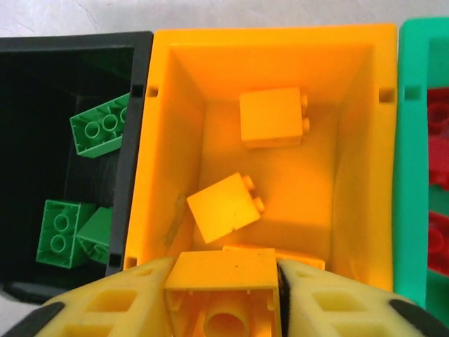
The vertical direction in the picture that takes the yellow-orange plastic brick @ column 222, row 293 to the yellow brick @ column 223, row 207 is up.
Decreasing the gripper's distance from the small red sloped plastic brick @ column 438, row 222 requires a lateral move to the right.
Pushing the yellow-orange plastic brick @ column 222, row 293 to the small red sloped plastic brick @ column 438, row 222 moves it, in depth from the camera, farther
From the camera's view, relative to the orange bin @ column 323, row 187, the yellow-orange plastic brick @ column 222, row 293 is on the left.
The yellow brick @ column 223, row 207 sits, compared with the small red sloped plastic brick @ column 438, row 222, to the left in the photo.
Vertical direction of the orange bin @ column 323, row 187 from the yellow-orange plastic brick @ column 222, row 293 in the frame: up
